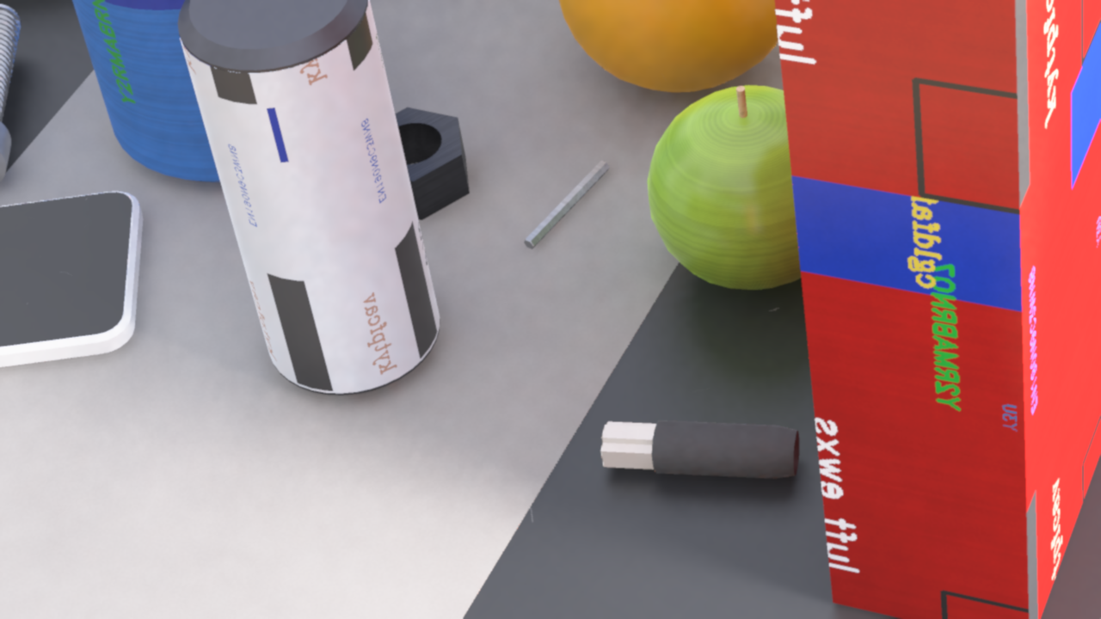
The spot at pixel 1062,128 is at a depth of 670 mm.
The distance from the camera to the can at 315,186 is 791 mm.
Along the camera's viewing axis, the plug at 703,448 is 803 mm out.
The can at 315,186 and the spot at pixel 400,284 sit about 52 mm from each other.
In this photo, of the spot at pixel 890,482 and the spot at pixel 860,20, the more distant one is the spot at pixel 890,482.
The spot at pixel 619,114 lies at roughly 931 mm from the camera.
